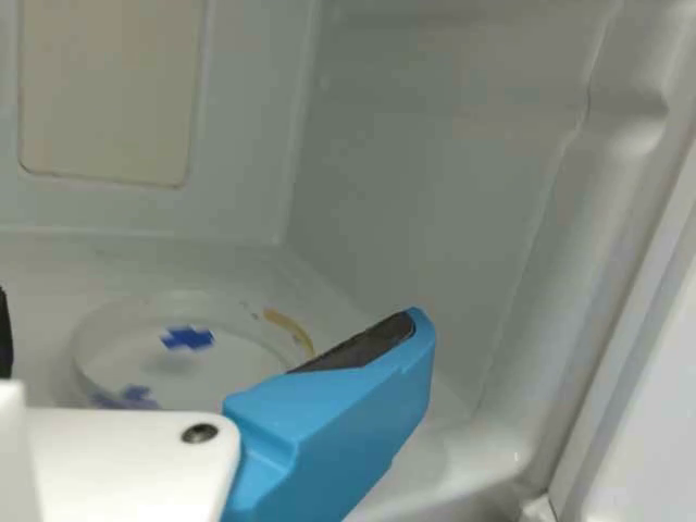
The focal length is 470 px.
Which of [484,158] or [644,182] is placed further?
[484,158]

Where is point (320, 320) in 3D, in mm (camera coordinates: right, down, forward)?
(-20, 38, 297)

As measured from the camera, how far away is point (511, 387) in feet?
0.679

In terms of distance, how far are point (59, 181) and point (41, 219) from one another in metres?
0.029

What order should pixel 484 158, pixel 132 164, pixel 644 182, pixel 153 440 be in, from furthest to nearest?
pixel 132 164, pixel 484 158, pixel 644 182, pixel 153 440

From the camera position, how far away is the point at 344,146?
1.099 ft

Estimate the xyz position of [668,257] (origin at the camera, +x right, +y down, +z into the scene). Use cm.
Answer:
(10.3, -0.1, 15.7)

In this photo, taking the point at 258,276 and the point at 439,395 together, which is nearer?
the point at 439,395

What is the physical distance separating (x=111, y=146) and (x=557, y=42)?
0.283 meters

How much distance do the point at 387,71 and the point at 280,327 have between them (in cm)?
16.9

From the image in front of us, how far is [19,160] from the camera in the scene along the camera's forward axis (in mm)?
308

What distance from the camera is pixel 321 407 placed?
0.075m

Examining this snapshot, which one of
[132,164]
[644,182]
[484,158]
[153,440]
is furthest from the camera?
[132,164]

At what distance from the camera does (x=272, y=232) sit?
16.03 inches

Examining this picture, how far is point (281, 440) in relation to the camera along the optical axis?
0.068 m

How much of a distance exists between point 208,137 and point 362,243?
147 mm

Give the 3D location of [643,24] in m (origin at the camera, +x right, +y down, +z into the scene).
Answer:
(0.099, -0.081, 0.163)

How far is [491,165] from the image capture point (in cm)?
22.2

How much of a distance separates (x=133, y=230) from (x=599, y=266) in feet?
1.028

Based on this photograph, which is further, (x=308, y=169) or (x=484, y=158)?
(x=308, y=169)

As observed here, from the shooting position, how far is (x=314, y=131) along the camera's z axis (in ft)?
1.219

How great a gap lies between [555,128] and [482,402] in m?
0.124

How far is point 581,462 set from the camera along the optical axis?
184 mm
